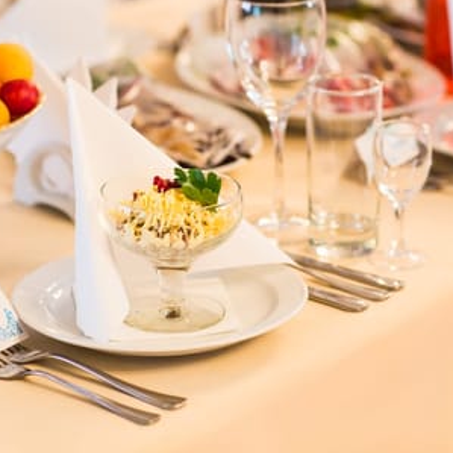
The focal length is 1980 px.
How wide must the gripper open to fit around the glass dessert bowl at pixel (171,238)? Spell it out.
Twelve centimetres.

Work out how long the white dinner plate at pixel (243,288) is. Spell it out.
Twenty-two centimetres.

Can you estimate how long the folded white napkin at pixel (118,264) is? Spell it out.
Twenty-two centimetres.

